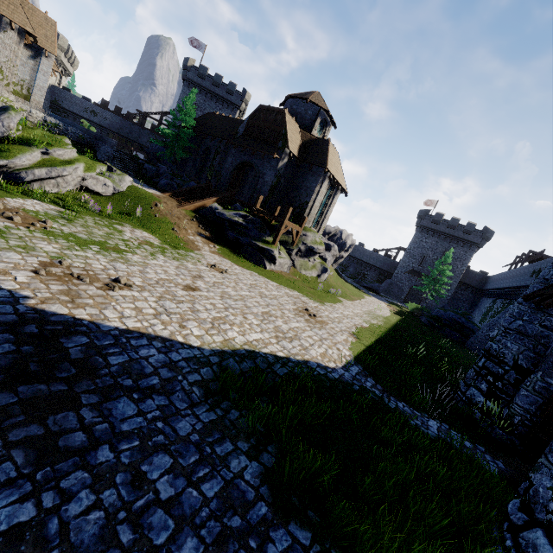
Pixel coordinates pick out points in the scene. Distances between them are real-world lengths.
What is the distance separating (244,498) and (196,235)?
56.4ft

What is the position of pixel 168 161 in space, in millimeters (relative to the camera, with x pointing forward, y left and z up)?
(31359, 12299, 13083)

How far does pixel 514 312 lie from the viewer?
11062 millimetres

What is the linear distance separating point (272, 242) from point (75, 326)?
1694 cm

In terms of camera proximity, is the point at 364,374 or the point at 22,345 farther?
the point at 364,374

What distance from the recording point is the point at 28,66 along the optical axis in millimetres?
26781

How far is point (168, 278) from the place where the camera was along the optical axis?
10.1 metres

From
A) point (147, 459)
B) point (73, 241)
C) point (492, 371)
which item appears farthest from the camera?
point (492, 371)

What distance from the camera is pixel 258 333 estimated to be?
906 cm

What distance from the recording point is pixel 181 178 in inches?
1006

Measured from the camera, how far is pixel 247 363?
285 inches

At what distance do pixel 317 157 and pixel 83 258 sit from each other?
22905 mm

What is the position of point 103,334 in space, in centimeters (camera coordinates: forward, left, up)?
(555, 348, -117)

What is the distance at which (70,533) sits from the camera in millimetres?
2793

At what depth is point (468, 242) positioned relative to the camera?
1836 inches

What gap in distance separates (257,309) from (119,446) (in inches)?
291

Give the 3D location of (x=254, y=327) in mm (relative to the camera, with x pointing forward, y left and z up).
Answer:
(9227, 735, -1716)

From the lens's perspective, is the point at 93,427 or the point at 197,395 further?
the point at 197,395

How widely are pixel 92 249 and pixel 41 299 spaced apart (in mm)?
4527

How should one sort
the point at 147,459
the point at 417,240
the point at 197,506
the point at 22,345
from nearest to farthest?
1. the point at 197,506
2. the point at 147,459
3. the point at 22,345
4. the point at 417,240

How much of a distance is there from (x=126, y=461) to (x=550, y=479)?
7.30 metres

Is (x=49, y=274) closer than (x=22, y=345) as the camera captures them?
No

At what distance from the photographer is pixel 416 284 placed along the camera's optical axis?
165 ft
